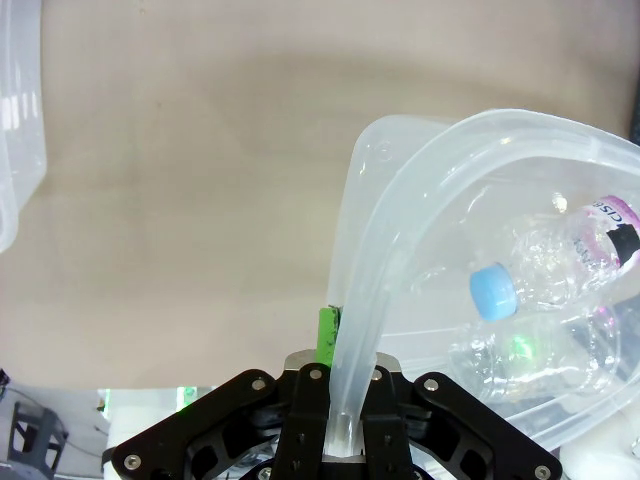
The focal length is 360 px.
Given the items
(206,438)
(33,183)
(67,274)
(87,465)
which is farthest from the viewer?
(87,465)

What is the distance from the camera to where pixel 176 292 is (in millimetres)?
345

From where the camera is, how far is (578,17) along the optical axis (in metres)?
0.26

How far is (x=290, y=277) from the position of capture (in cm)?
36.2

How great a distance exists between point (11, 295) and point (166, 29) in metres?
0.33

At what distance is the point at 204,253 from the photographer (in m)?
0.33

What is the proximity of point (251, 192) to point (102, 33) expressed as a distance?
189mm

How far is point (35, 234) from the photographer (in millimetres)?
279

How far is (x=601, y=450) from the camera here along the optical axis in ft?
1.36

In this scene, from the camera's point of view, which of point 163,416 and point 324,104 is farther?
point 163,416

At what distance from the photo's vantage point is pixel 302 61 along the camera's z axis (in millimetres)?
259

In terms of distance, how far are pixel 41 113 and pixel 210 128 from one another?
156mm

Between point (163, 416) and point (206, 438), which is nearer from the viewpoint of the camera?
point (206, 438)

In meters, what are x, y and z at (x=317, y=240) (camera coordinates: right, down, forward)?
(-0.002, -0.005, 0.346)

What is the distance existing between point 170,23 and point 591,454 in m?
0.82

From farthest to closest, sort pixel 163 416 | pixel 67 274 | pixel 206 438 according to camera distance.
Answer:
pixel 163 416, pixel 67 274, pixel 206 438

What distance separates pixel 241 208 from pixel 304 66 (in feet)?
0.44

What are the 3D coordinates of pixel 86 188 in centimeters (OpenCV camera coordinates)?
(-20.6, -5.0, 27.2)

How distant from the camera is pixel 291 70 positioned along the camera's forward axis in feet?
0.86

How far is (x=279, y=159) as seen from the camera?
0.978 ft

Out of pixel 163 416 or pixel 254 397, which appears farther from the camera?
pixel 163 416

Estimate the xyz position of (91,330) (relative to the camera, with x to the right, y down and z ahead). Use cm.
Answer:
(-26.0, 9.7, 34.8)

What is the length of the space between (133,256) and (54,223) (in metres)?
0.09
